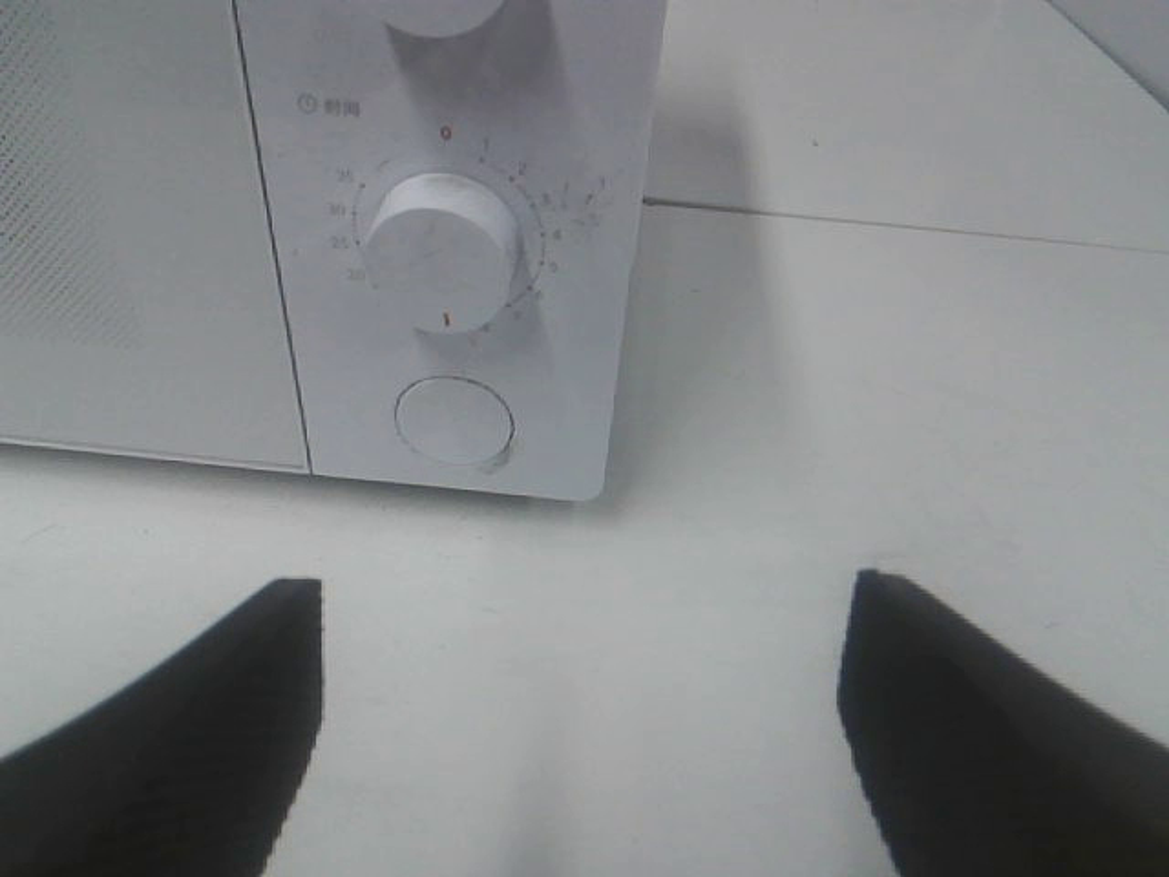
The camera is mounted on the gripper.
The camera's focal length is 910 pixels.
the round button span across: 0.035 metres
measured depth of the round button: 0.270 metres
